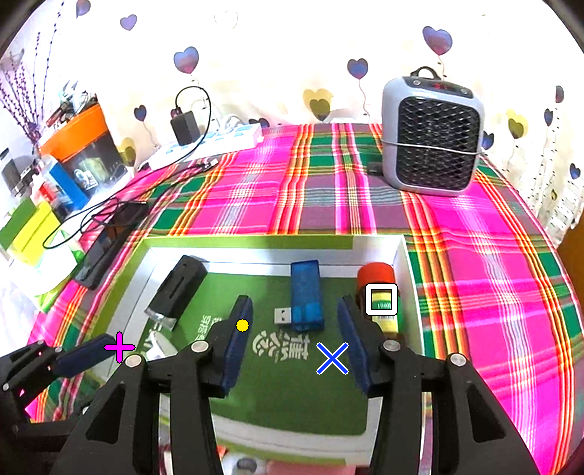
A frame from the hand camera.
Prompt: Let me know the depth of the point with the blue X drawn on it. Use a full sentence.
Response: Relative to the camera, the point with the blue X drawn on it sits at a depth of 0.134 meters.

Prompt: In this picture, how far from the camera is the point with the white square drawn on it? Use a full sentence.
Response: The distance from the camera to the point with the white square drawn on it is 0.125 meters.

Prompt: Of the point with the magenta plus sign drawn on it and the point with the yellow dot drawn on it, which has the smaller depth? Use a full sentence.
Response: In the comparison between the point with the magenta plus sign drawn on it and the point with the yellow dot drawn on it, the closer to the camera is the point with the yellow dot drawn on it.

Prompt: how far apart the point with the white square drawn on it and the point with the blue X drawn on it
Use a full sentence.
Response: Going straight from the point with the white square drawn on it to the point with the blue X drawn on it covers 0.050 meters.

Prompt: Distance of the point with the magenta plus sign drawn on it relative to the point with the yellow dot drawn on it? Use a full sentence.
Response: The direct distance between the point with the yellow dot drawn on it and the point with the magenta plus sign drawn on it works out to 0.161 meters.

